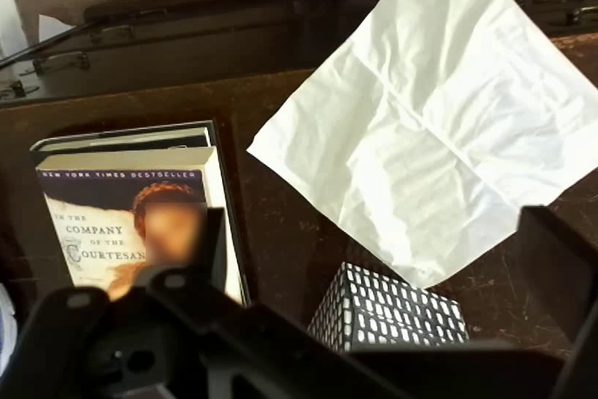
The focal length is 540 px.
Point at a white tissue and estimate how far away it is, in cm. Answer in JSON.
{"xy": [447, 123], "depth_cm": 39.7}
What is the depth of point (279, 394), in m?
0.081
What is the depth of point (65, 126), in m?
0.443
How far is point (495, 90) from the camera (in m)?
0.383
